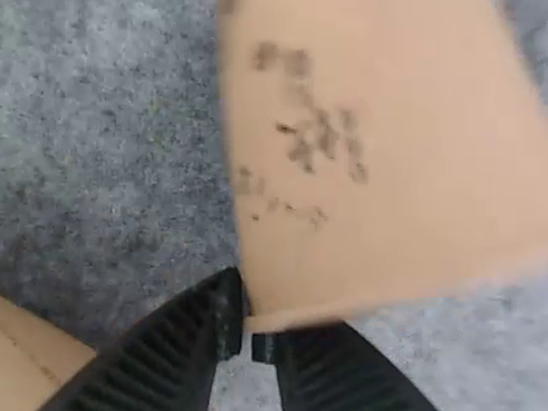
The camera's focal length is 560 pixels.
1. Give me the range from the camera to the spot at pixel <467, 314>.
0.197 metres.
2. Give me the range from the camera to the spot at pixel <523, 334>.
0.203 metres.
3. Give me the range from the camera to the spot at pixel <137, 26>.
0.159 metres.
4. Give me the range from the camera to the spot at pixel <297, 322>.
0.114 metres.
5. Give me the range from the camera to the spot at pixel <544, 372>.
0.208 metres.
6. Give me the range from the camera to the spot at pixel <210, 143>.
0.169 metres.
